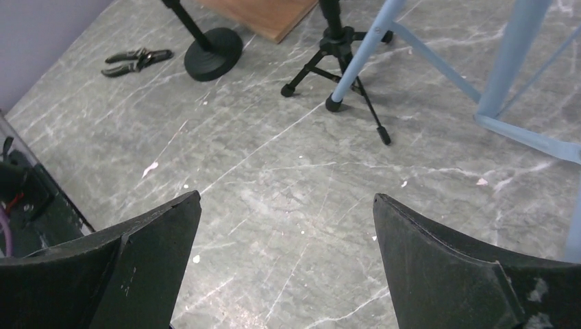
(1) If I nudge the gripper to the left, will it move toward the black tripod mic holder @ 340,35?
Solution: No.
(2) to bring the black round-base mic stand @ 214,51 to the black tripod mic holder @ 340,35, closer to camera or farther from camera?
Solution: closer
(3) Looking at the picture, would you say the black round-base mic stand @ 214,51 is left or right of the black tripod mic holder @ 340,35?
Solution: left
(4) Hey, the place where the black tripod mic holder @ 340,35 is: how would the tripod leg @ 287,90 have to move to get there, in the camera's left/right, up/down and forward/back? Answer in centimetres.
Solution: 5.9 to the right / 3.3 up / 10.5 back
